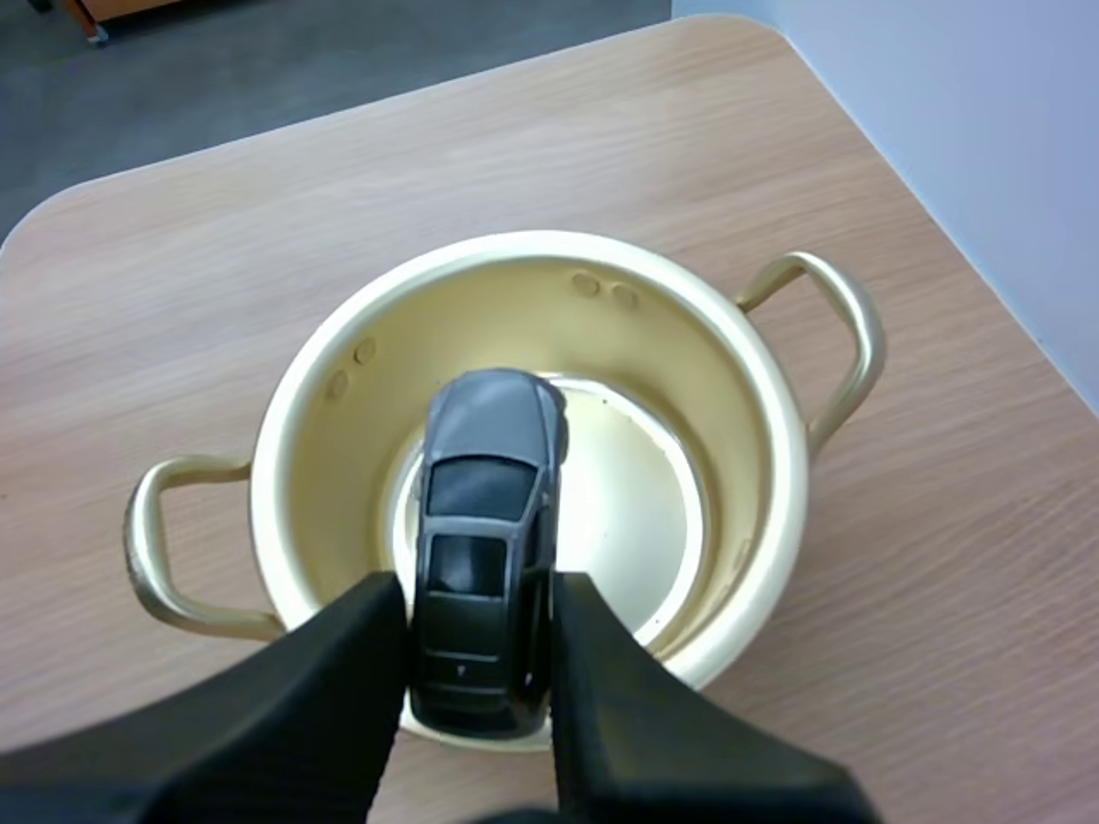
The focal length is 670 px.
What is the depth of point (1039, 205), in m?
0.257
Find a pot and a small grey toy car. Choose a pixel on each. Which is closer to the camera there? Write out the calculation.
Pot: pixel (754, 462), depth ≈ 20.1 cm
Small grey toy car: pixel (486, 533), depth ≈ 11.0 cm
Depths: 11.0 < 20.1
Closer: small grey toy car
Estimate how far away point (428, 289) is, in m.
0.234
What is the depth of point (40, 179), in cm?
145.5
